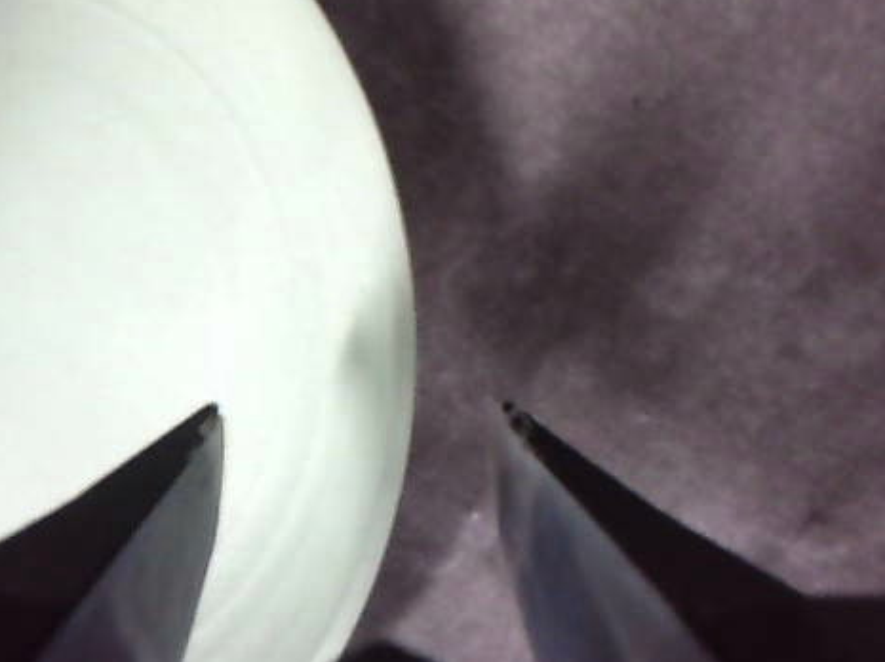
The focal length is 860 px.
Prompt: How far forward until the jaws are level with the green plate at (35,227)? I need it in cm.
Response: 5.6

Prompt: Is the green plate at (35,227) on the left or right of the gripper as seen in the photo?
Response: left

